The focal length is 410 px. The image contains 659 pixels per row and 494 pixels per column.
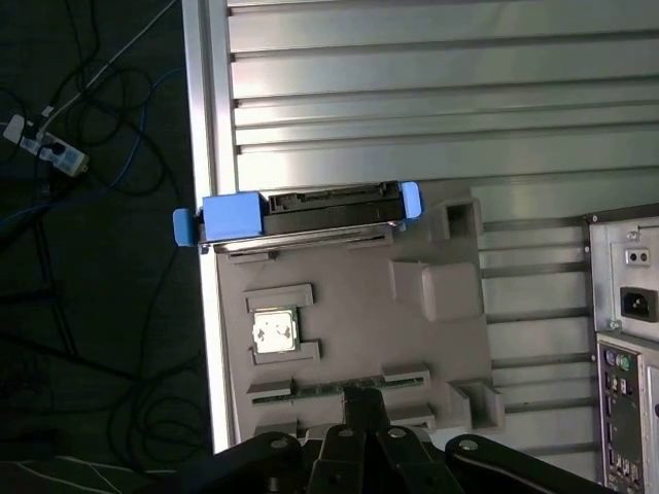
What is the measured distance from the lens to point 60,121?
1130 millimetres

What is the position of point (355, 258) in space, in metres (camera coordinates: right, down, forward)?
(0.022, 0.006, 0.339)

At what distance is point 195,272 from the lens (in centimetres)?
114.1

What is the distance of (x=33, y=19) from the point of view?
1.12 meters

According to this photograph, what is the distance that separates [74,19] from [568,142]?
1.33 metres

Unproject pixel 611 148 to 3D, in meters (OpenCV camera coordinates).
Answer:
(0.246, -0.090, 0.351)

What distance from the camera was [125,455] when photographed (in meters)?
1.16

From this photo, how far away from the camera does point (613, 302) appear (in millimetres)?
338

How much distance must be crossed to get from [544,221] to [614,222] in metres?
0.05

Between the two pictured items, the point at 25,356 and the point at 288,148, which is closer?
the point at 288,148

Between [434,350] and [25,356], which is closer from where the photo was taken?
[434,350]

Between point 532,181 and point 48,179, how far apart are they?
1205 mm

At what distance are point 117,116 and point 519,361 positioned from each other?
1.19 m

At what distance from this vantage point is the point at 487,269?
350 mm

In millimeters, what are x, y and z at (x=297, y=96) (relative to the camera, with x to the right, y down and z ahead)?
(-27, -132, 345)

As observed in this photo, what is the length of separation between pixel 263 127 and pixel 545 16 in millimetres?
262

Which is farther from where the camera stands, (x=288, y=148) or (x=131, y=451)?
(x=131, y=451)

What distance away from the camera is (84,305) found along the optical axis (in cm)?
113.7

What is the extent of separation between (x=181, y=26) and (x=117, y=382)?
1024 mm

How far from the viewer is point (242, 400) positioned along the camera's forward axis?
13.29 inches

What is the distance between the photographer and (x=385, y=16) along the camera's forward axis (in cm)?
34.6
